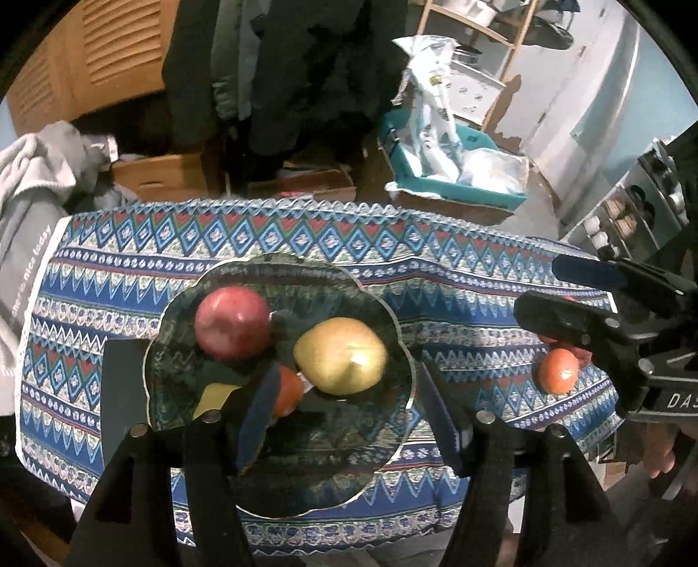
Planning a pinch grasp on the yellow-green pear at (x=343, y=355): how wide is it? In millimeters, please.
Something like 77 mm.

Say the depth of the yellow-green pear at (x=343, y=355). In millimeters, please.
About 211 mm from the camera.

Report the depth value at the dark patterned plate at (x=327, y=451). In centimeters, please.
About 22.7 cm from the camera.

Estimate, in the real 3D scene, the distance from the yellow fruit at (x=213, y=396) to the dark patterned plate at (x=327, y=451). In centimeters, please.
The distance is about 11.9 cm.

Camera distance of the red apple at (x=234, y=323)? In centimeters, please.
The depth is 21.0 cm.

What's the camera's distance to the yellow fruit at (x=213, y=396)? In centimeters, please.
19.0 cm or so.

